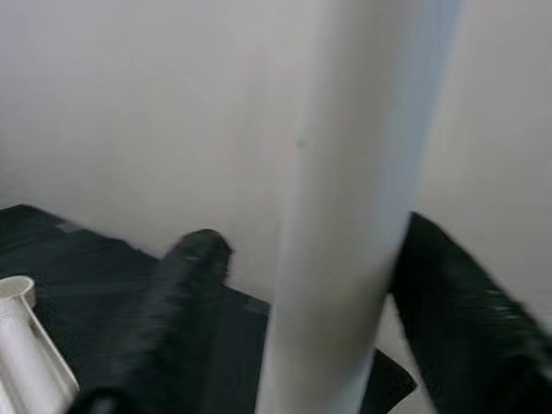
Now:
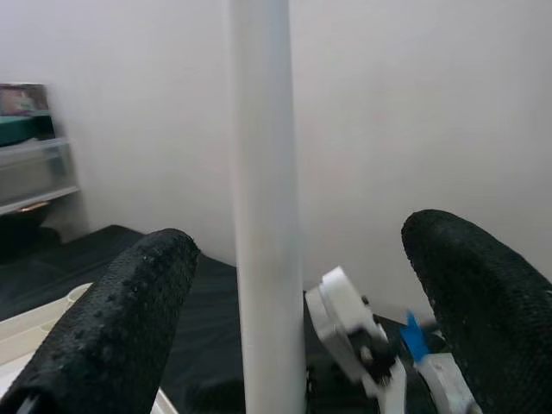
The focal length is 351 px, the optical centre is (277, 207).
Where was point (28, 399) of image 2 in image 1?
on the gripper
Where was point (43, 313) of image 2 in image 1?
out of view
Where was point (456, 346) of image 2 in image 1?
on the gripper
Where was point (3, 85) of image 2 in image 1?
out of view
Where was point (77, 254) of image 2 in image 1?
out of view
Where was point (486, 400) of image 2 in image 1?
on the gripper
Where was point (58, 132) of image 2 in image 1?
out of view
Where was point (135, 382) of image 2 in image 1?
on the gripper
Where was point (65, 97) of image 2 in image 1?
out of view
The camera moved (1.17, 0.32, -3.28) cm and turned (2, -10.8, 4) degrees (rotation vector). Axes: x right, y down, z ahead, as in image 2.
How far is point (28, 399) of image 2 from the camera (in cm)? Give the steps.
In image 1: it moves with the camera, so can't triangulate
Depth ~ 5.1 cm
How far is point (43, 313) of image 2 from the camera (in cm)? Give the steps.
In image 1: out of view, so can't triangulate
Depth ~ 48.9 cm
